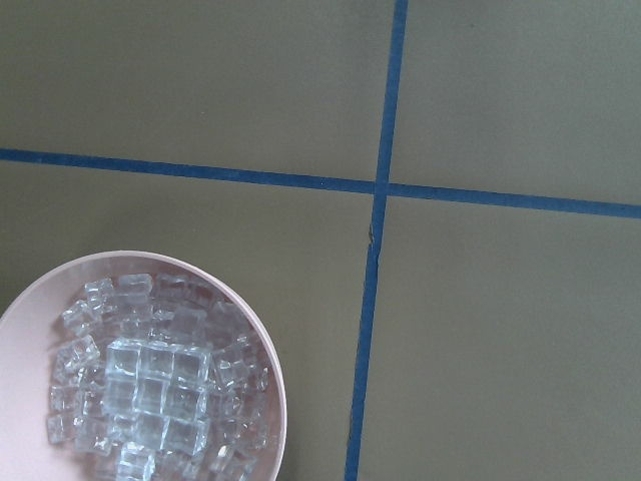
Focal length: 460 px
(1) Determine whether point (567, 206) is positioned at a distance of less than 20 cm from the camera. Answer yes or no.
Solution: No
(2) In terms of distance to the camera, which is greater: point (234, 439) or point (44, 93)?
Solution: Point (44, 93)
(3) the depth at point (577, 438)?
Solution: 35.7 cm
(4) Give me the depth of point (193, 161).
Solution: 38.4 cm
